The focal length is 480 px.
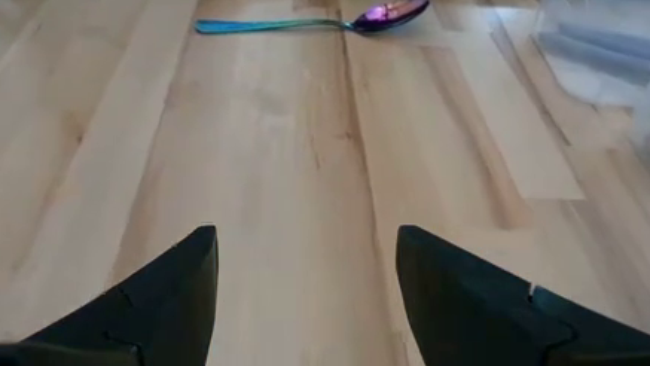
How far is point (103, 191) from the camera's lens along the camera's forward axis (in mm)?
270

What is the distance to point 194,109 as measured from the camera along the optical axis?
1.086 ft

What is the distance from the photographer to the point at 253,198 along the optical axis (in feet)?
0.925

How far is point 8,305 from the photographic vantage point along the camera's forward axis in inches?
8.46

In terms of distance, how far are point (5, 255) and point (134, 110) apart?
5.10 inches

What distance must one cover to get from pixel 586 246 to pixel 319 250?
15.2 centimetres

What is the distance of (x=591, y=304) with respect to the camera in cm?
26.4

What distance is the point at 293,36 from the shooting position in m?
0.413

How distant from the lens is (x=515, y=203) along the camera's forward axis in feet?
1.007

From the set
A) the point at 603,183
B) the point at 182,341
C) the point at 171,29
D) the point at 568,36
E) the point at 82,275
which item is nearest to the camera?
the point at 182,341

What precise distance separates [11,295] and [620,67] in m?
0.470

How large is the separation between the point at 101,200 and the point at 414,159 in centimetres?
19.6

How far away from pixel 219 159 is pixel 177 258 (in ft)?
0.730

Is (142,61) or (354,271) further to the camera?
(142,61)

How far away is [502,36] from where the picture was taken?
0.453m

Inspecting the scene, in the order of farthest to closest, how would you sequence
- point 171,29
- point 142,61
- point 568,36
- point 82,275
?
1. point 568,36
2. point 171,29
3. point 142,61
4. point 82,275

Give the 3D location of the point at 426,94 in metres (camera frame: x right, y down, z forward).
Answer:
(0.076, -0.068, 0.376)

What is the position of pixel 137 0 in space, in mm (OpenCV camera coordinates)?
(-177, -172, 431)

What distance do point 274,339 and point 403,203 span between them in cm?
11.6

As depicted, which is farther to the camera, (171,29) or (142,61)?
(171,29)

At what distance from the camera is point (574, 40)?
17.28 inches

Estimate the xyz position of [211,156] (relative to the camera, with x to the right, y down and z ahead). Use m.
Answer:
(-0.072, -0.017, 0.301)

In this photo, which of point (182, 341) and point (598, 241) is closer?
point (182, 341)
